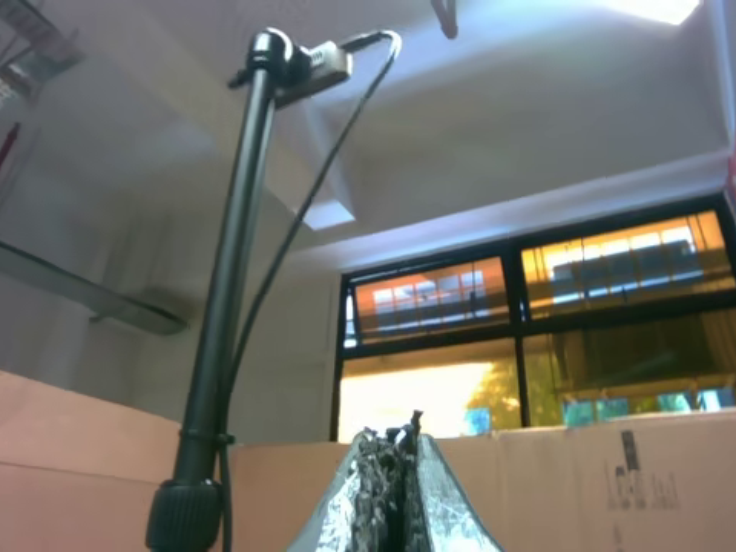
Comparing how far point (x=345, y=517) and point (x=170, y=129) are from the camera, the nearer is point (x=345, y=517).
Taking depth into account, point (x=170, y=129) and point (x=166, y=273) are 1.18 meters apart.
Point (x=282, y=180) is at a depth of 2.81 meters.
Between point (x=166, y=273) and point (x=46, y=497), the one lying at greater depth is point (x=166, y=273).
